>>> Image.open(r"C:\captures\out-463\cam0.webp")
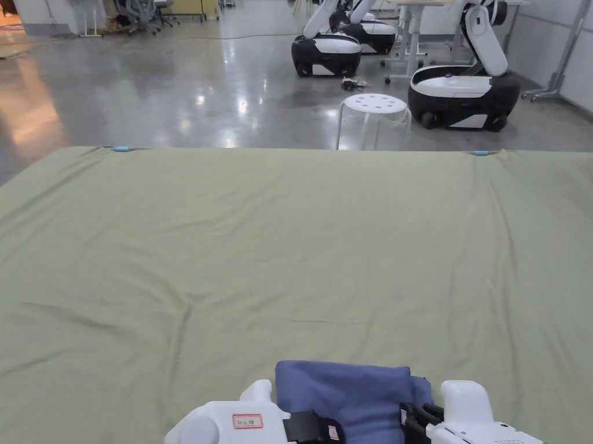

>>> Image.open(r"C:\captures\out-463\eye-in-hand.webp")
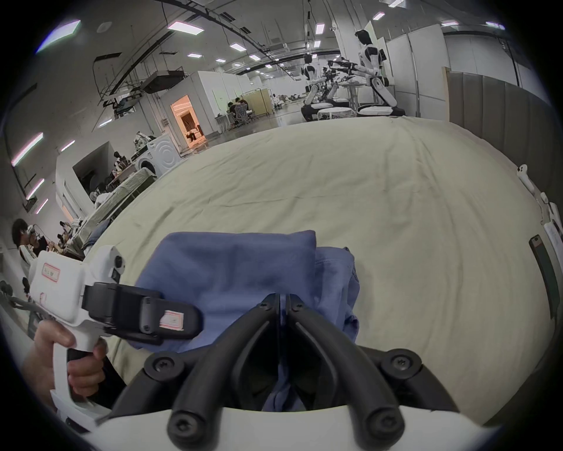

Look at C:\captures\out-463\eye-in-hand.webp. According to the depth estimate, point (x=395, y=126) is 19.6 inches from the camera.
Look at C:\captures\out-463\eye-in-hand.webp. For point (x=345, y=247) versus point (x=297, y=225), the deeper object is point (x=297, y=225).
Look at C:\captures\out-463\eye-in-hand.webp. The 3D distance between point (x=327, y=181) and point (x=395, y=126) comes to 21.3 inches.
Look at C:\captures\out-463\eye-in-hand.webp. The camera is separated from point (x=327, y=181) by 11.3 inches.
